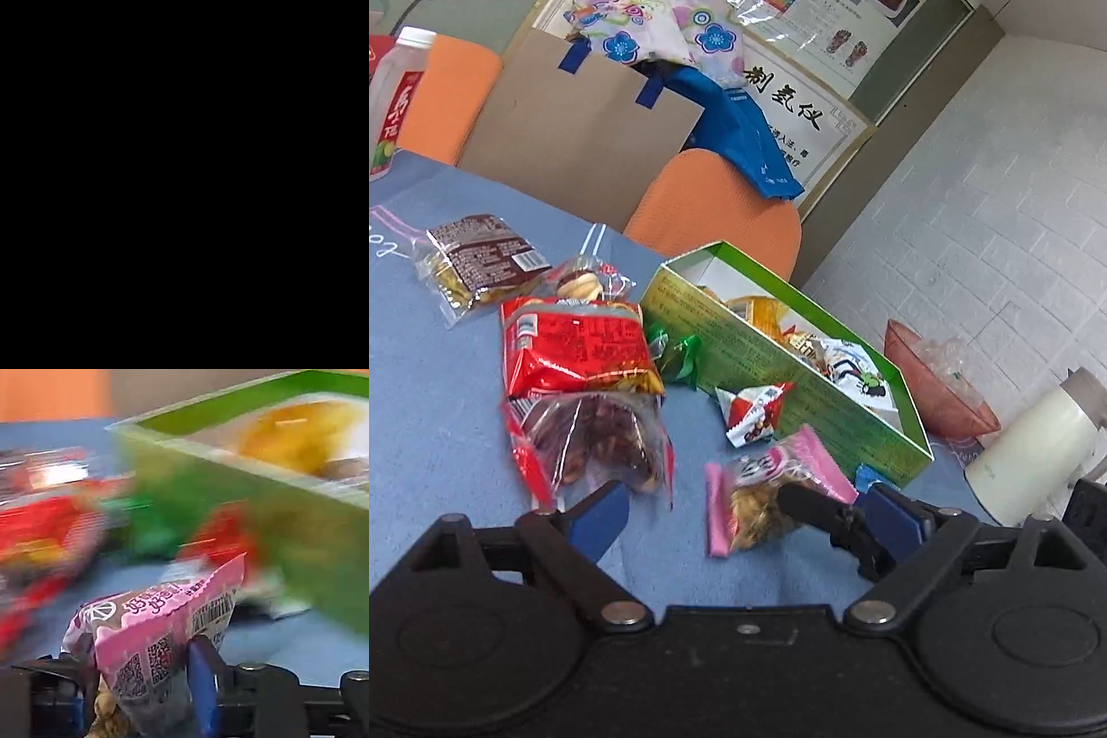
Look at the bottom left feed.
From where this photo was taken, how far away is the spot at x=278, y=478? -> 20.4 centimetres
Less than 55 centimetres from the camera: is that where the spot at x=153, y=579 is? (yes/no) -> Yes
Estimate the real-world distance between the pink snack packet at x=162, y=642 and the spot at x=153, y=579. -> 14.3 centimetres
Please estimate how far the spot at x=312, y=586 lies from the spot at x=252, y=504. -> 4.7 centimetres
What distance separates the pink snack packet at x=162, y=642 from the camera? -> 12.9 centimetres
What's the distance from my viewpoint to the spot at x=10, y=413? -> 101.7 centimetres
